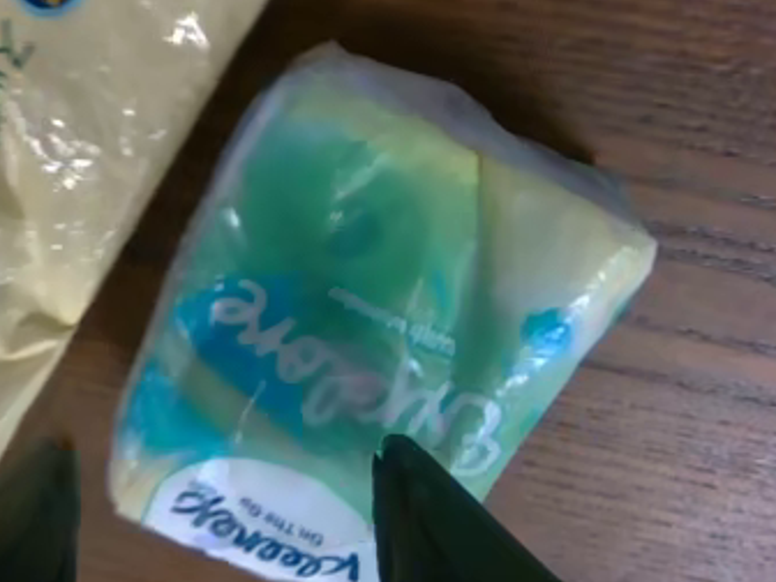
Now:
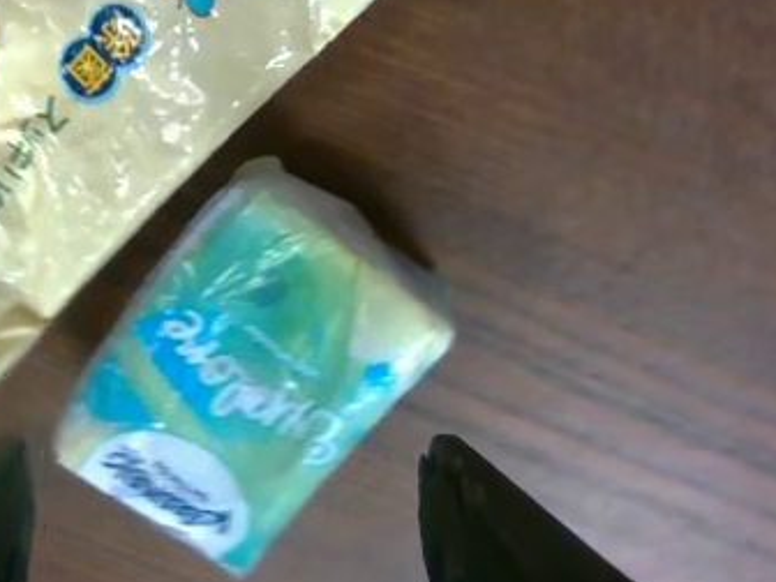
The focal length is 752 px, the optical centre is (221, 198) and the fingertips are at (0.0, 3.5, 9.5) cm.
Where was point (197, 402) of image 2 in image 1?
[282, 409]
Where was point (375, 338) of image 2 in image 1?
[531, 274]
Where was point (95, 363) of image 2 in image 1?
[136, 375]
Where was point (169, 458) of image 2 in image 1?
[258, 491]
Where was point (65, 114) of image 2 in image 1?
[28, 39]
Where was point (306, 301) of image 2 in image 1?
[412, 237]
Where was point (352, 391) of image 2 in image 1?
[508, 360]
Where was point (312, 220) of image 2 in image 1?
[399, 113]
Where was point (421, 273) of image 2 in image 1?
[580, 168]
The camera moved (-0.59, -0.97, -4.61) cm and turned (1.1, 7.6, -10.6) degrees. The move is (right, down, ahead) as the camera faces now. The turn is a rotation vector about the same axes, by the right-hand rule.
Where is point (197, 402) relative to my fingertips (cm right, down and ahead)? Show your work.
In image 1: (282, 409)
Lens distortion: small
Without the rotation = (282, 409) rotated by (-1.1, -7.6, 10.6) degrees = (141, 423)
Shift in x = 141 - 197 = -56 px
Pixels from centre = 141 - 221 = -80 px
Depth = (focal length * move right - pixels from centre * move ahead) / shift = (752 * (-0.59) - (-80) * (-4.61)) / (-56) = (-443.68 - 368.8) / (-56) = -812.48 / (-56) = 14.5 cm
Right of the camera = (x - centre x) * depth / focal length = (197 - 221) * 14.5 / 752 = -0.5 cm
Down from the camera = (y - centre y) * depth / focal length = (402 - 198) * 14.5 / 752 = 3.9 cm
Offset = (right, down, depth) - fingertips = (-0.5, 3.9, 14.5) - (0.0, 3.5, 9.5) = (-0.5, 0.4, 5.0) cm
Would the fingertips close on that exact spot? no
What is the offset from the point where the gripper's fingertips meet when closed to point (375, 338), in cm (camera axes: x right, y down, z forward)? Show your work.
In image 1: (531, 274)
Lens distortion: small
Without the rotation = (531, 274) rotated by (-1.1, -7.6, 10.6) degrees = (401, 330)
Shift in x = 401 - 375 = 26 px
Pixels from centre = 401 - 221 = 180 px
Depth = (focal length * move right - pixels from centre * move ahead) / shift = (752 * (-0.59) - 180 * (-4.61)) / 26 = (-443.68 - (-829.8)) / 26 = 386.12 / 26 = 14.9 cm
Right of the camera = (x - centre x) * depth / focal length = (375 - 221) * 14.9 / 752 = 3.1 cm
Down from the camera = (y - centre y) * depth / focal length = (338 - 198) * 14.9 / 752 = 2.8 cm
Offset = (right, down, depth) - fingertips = (3.1, 2.8, 14.9) - (0.0, 3.5, 9.5) = (3.1, -0.7, 5.4) cm
Would the fingertips close on that exact spot? no
